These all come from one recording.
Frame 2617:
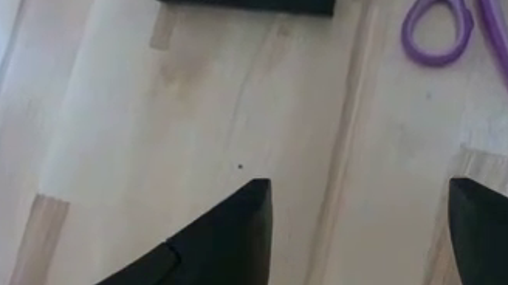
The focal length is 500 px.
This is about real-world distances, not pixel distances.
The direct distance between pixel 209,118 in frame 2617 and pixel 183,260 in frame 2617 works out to 212 mm.
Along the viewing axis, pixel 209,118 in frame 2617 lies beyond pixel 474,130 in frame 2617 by 42 mm.
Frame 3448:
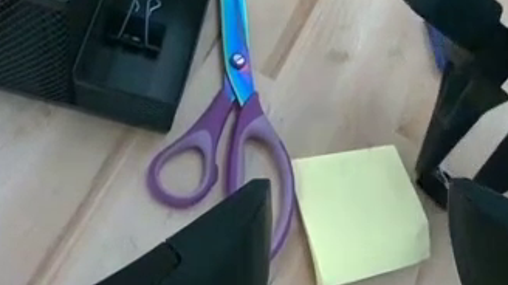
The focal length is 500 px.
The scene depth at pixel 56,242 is 258 mm.
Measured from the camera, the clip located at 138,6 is 307 mm away.
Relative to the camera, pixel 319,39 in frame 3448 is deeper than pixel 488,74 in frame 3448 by 101 mm.
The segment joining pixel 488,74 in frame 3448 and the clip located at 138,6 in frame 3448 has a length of 204 mm.
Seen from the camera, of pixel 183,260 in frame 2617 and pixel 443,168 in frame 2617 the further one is pixel 443,168 in frame 2617.
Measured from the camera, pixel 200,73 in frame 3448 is 311 mm away.
